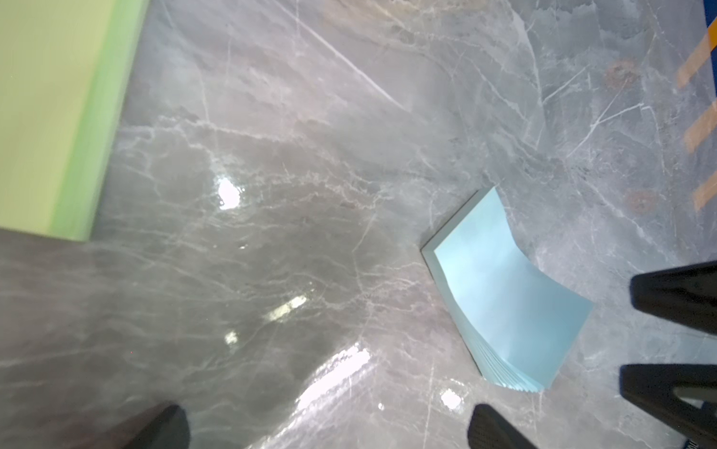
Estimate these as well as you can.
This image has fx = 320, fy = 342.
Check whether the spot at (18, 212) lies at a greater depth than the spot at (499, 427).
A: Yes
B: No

B

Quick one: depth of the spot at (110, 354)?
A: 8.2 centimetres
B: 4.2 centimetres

A

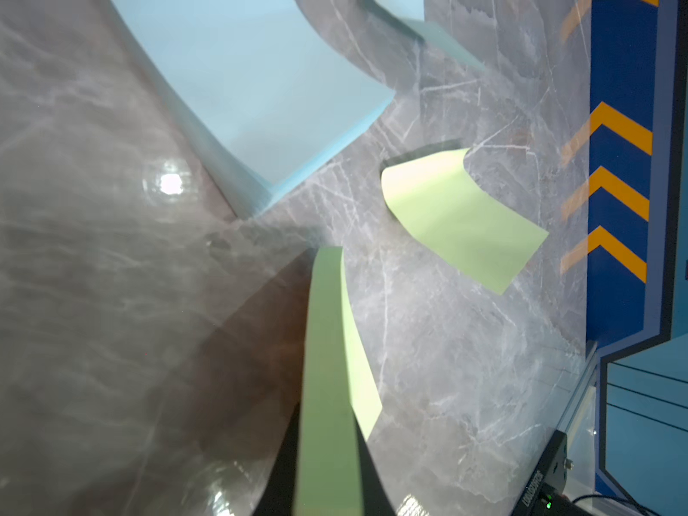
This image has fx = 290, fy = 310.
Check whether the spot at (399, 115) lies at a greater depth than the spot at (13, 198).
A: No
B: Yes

B

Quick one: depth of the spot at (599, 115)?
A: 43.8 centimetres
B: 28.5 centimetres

A

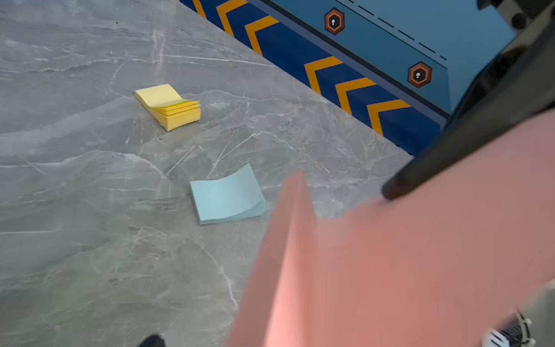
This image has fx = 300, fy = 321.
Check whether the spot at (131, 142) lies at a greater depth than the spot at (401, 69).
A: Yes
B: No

B

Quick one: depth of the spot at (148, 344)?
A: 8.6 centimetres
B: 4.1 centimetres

A

